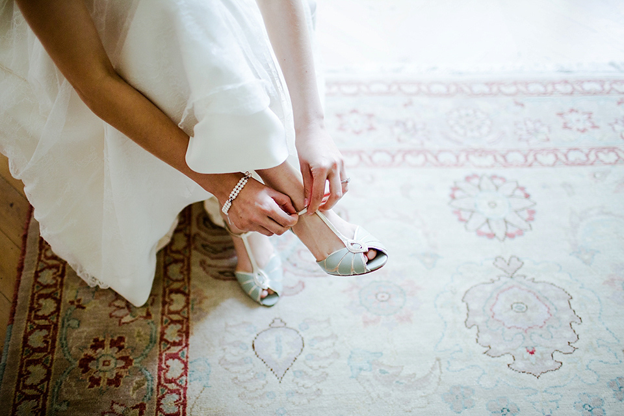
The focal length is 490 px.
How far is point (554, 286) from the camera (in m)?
0.817
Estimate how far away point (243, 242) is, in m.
0.786
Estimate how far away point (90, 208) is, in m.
0.713
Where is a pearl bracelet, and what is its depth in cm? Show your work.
Pixel: (235, 192)
Edges: (222, 212), (248, 172)
Span in pixels = sqrt((248 - 222)**2 + (212 - 172)**2) = 48 px
True span ~ 6.0 cm
Depth = focal length * true span / span in pixels = 490 * 6.0 / 48 = 61.2 cm
